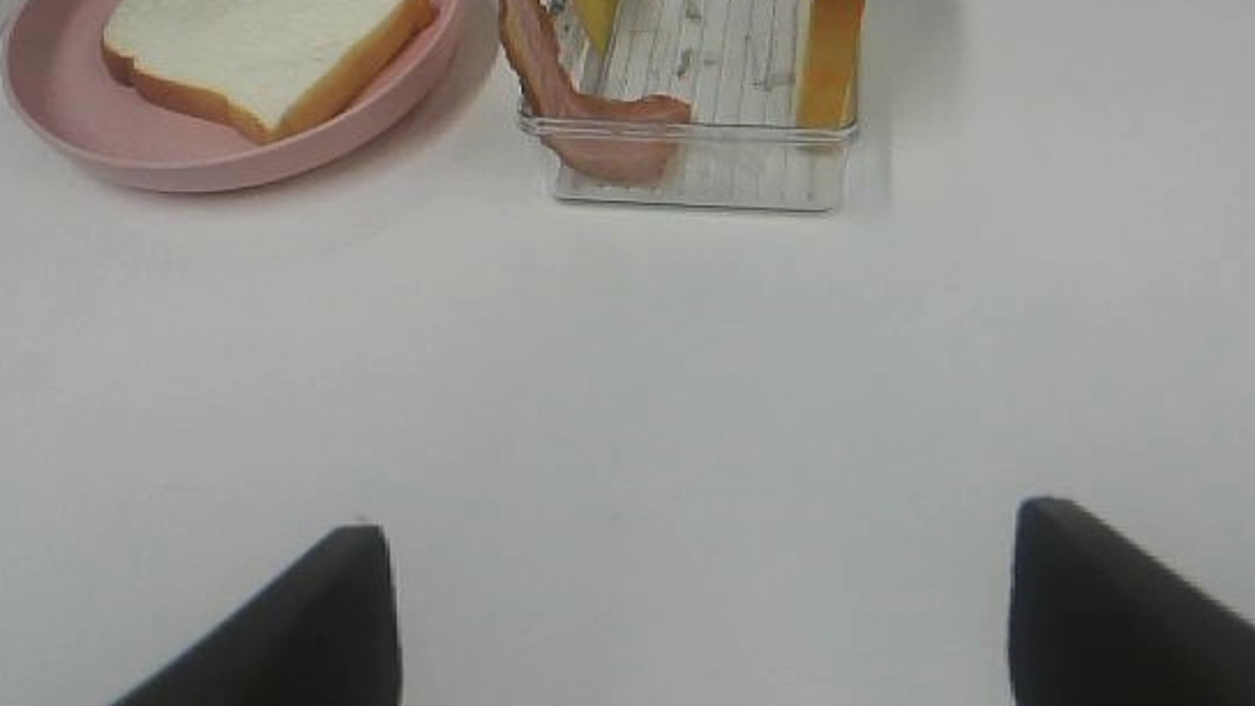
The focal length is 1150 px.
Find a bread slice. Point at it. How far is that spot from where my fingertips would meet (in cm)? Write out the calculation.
Where the fingertips would meet: pixel (686, 591), depth ≈ 12.0 cm
Bread slice: pixel (257, 40), depth ≈ 51.4 cm
Forward = object depth - fingertip depth = 51.4 - 12.0 = 39.4 cm
Right of the fingertips ≈ -19.0 cm
Down from the fingertips ≈ -14.3 cm
Distance = √(forward² + right² + down²) = √(39.4² + (-19.0)² + (-14.3)²) = 46.0 cm
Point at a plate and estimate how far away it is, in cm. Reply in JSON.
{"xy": [139, 144], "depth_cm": 50.4}
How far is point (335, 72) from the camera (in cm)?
50.3
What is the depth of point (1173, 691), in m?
0.086
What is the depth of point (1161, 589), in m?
0.097
